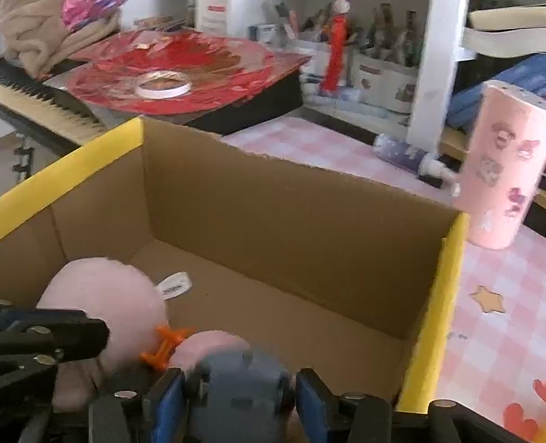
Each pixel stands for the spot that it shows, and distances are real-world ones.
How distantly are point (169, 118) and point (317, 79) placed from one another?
295 millimetres

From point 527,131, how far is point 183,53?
0.535m

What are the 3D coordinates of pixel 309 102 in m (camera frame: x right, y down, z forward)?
(0.062, -0.201, 0.668)

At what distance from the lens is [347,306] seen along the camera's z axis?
28.9 cm

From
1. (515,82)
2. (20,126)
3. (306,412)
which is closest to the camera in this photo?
(306,412)

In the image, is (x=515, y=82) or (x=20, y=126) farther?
(x=20, y=126)

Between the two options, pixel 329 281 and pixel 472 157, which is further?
pixel 472 157

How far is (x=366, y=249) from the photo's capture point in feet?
0.837

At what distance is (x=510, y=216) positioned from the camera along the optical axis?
36.7cm

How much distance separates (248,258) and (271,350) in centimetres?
7.4

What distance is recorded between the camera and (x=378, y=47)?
2.194 feet

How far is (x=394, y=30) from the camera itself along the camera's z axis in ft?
2.164

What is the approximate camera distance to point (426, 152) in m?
0.491

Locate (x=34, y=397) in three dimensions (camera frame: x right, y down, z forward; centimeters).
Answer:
(-6.7, 4.8, 9.3)

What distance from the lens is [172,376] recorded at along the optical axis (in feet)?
0.393

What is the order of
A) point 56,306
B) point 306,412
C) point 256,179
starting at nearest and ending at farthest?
point 306,412 → point 56,306 → point 256,179

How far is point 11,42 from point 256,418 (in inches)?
42.67

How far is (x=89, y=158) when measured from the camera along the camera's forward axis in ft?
0.828

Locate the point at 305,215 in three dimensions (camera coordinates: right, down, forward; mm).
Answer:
(21, -4, 264)

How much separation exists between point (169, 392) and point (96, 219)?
20.0cm

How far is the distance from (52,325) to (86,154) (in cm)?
14.4

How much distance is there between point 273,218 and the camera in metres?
0.278
